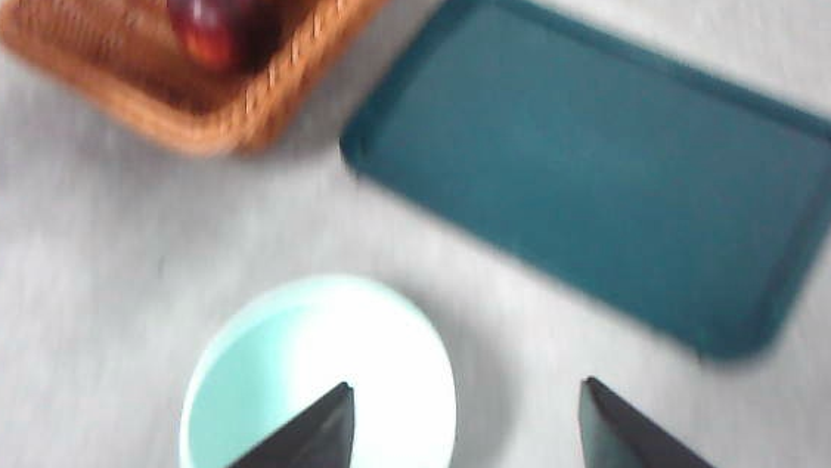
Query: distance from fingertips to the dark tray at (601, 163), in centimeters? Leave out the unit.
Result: 27.9
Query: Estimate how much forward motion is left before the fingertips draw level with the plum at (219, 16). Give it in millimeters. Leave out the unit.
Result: 290
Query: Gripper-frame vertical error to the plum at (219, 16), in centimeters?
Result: up: 5.4
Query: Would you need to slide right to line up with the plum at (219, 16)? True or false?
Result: False.
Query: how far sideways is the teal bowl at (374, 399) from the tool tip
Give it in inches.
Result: left: 1.9
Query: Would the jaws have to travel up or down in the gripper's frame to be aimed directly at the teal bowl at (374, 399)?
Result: down
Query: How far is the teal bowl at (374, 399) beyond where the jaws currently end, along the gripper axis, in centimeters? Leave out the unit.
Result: 18.6
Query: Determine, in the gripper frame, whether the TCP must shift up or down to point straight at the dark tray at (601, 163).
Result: down
